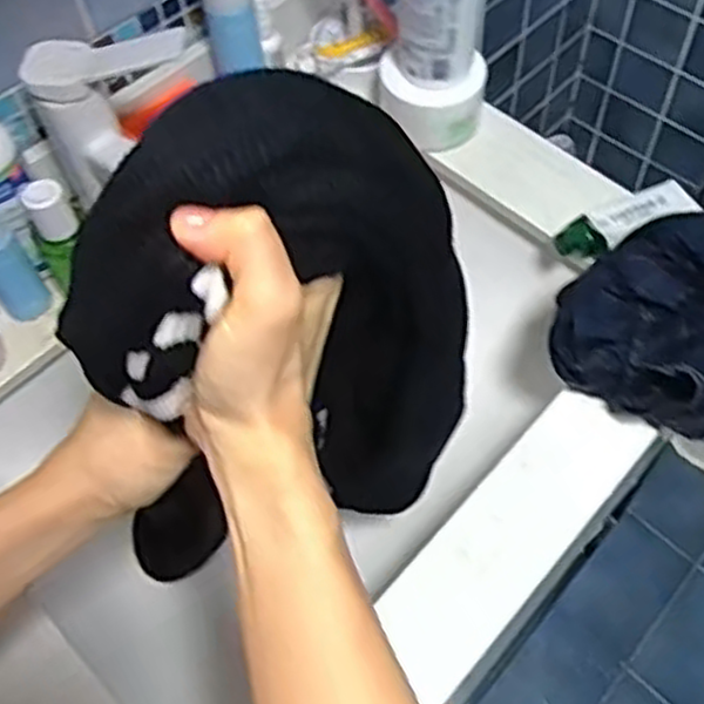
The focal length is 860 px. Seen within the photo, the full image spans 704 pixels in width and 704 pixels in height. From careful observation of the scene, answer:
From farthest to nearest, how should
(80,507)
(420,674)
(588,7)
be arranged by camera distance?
1. (588,7)
2. (420,674)
3. (80,507)

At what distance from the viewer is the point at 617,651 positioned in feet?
4.35

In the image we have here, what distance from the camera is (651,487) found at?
4.630 feet

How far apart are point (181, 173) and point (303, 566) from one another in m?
0.14

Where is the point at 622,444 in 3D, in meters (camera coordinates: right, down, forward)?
(0.184, 0.060, 0.587)

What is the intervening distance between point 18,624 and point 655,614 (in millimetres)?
1060

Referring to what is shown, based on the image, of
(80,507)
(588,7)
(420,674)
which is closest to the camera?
(80,507)

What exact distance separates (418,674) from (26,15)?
1.644 ft

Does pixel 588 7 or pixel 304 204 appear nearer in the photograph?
pixel 304 204

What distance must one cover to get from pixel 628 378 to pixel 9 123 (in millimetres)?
474

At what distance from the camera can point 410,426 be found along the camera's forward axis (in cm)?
51.1

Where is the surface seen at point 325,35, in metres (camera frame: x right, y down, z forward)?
(-0.025, -0.295, 0.769)

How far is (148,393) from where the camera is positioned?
349 millimetres

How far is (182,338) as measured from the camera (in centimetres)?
32.7

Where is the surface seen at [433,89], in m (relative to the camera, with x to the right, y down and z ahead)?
(0.067, -0.214, 0.674)

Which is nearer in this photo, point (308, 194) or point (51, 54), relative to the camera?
point (308, 194)

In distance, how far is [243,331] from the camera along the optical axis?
30.1 centimetres

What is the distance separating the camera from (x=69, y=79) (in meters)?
0.55

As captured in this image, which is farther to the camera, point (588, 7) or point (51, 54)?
point (588, 7)

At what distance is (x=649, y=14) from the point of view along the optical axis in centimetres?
120.6

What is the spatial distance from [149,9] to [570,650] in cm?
109.1

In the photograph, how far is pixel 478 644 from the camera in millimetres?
539

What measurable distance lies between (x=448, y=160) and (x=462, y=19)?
0.453ft
